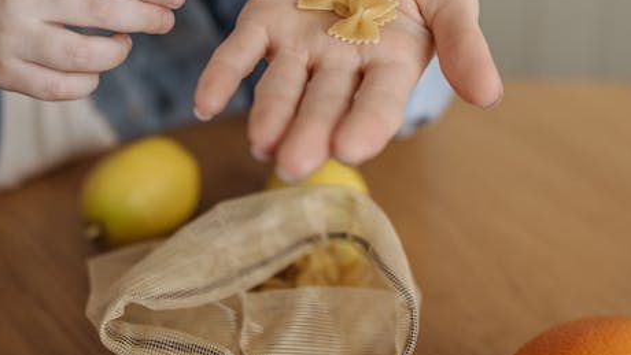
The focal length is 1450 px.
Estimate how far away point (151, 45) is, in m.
1.074
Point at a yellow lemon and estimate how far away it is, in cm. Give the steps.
Pixel: (140, 191)
Edges: (85, 221), (195, 161)
Size in pixels = √((195 − 85)² + (221 − 161)²) = 125 px
Real size ≈ 7.3 cm
Distance from the camera = focal length × real size / size in pixels = 1450 × 7.3 / 125 = 84.7 cm
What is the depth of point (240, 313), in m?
0.716
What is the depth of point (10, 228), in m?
0.866
